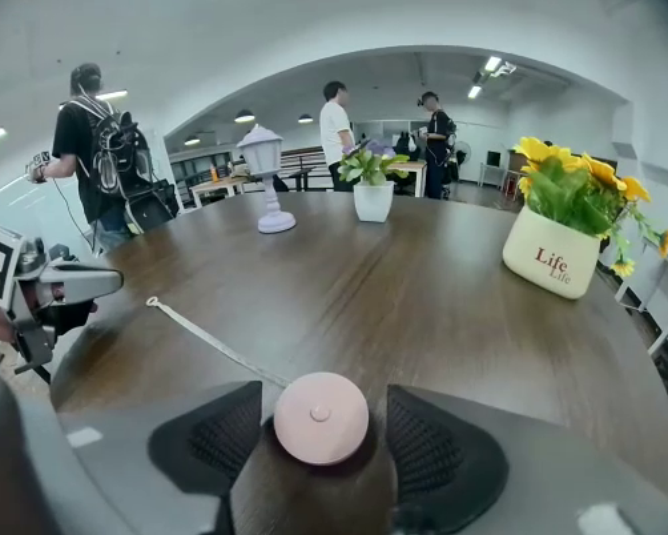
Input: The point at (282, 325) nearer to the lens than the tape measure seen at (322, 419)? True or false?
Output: false
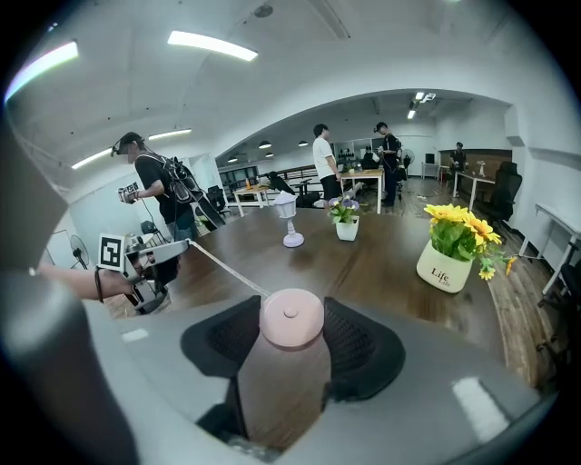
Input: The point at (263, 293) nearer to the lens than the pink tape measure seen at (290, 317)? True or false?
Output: false
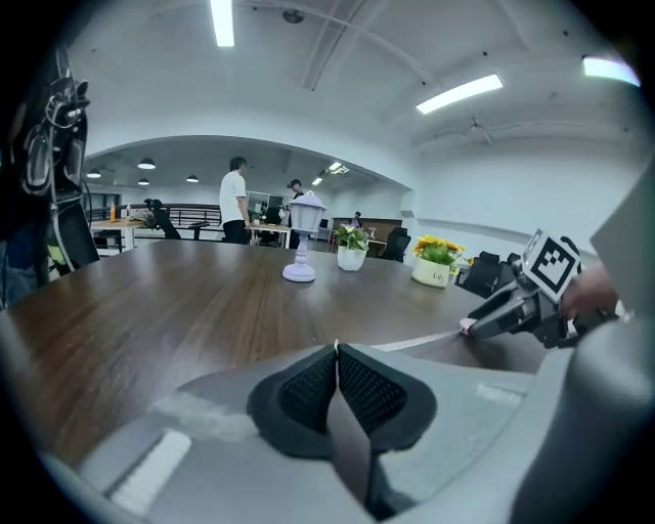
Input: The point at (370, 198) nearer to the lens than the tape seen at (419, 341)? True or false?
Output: false
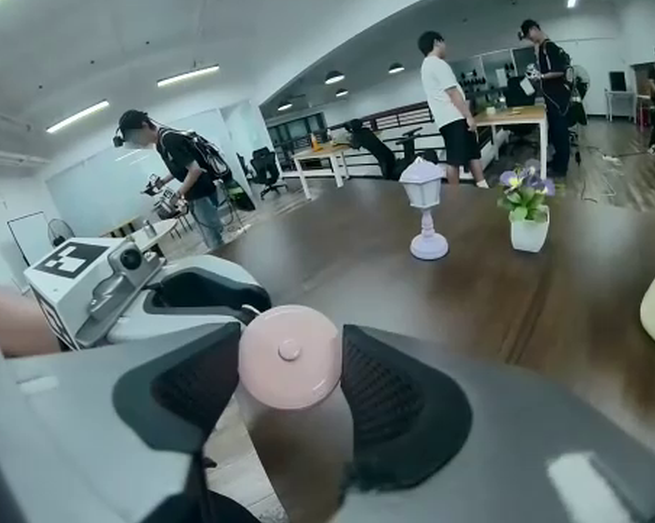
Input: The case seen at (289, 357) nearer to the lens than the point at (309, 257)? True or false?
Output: true
